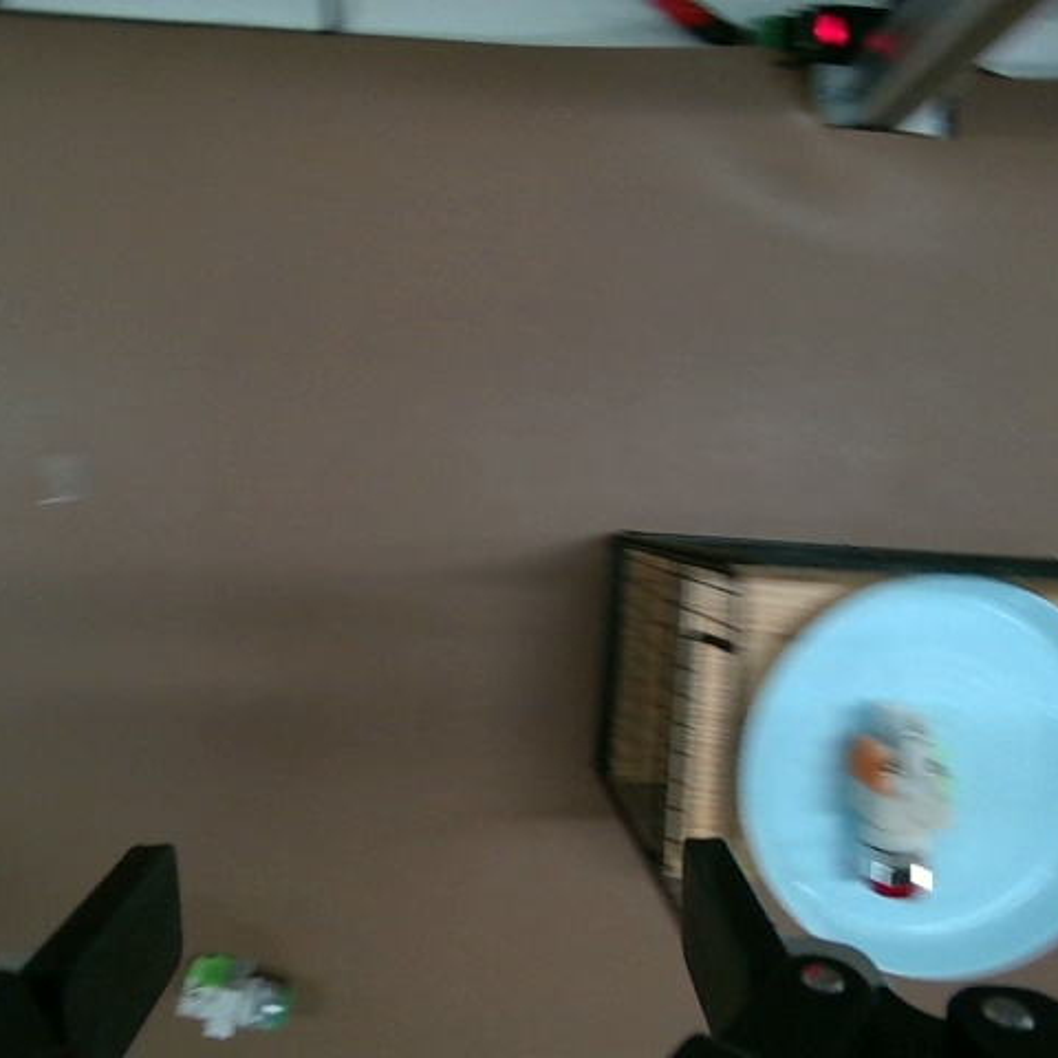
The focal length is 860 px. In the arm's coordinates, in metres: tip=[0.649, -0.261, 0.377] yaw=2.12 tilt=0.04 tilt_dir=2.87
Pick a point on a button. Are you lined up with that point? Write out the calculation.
Button: at (893, 790)
Spot straight below the gripper: (455, 601)
Offset right in the picture ≈ 0.199 m
Offset up in the picture ≈ -0.068 m
Picture right, in the arm's axes = (cos(yaw), sin(yaw)) = (cos(2.12), sin(2.12)) = (-0.522, 0.853)
Picture up, in the arm's axes = (-sin(yaw), cos(yaw)) = (-0.853, -0.522)
Move = offset right × picture right + offset up × picture up = 0.199 × (-0.522, 0.853) + (-0.068) × (-0.853, -0.522) = (-0.046, 0.205) m
Target = tip + move = (0.649, -0.261) + (-0.046, 0.205) = (0.603, -0.056) m
Length of the move = √((-0.046)² + 0.205²) = 0.210 m
Lined up (within 0.02 m)? 0.210 ≥ 0.02, so no
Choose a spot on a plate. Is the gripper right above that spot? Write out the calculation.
Plate: at (1032, 750)
Spot straight below the gripper: (455, 601)
Offset right in the picture ≈ 0.272 m
Offset up in the picture ≈ -0.055 m
Picture right, in the arm's axes = (cos(yaw), sin(yaw)) = (cos(2.12), sin(2.12)) = (-0.522, 0.853)
Picture up, in the arm's axes = (-sin(yaw), cos(yaw)) = (-0.853, -0.522)
Move = offset right × picture right + offset up × picture up = 0.272 × (-0.522, 0.853) + (-0.055) × (-0.853, -0.522) = (-0.095, 0.261) m
Target = tip + move = (0.649, -0.261) + (-0.095, 0.261) = (0.554, 0.000) m
Length of the move = √((-0.095)² + 0.261²) = 0.278 m
Lined up (within 0.02 m)? 0.278 ≥ 0.02, so no
